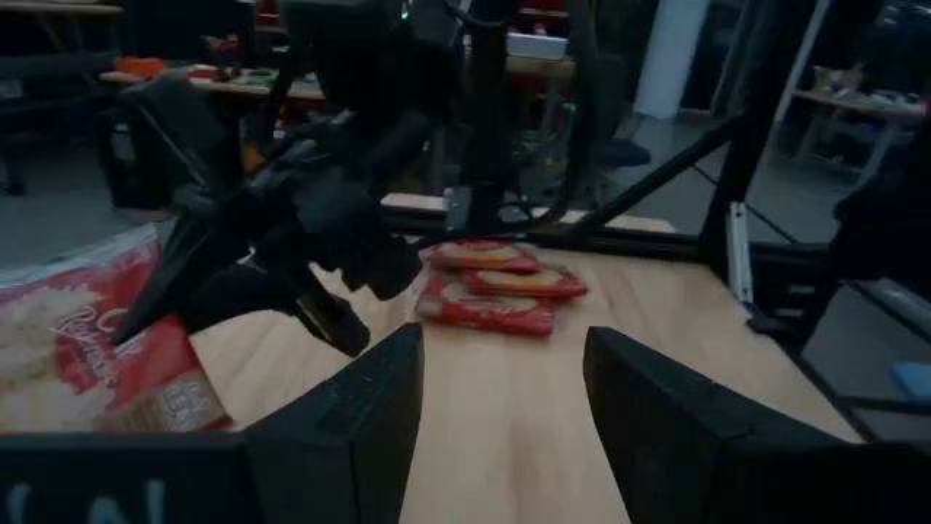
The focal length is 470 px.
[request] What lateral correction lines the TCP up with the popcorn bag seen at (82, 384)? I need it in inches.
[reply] 7.5 in left.
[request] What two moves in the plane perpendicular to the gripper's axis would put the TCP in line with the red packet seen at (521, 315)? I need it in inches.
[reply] 2.0 in right; 7.3 in down.
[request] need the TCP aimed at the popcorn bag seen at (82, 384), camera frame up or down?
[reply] Down.
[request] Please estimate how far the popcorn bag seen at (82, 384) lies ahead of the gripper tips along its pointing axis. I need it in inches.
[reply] ~3.5 in.
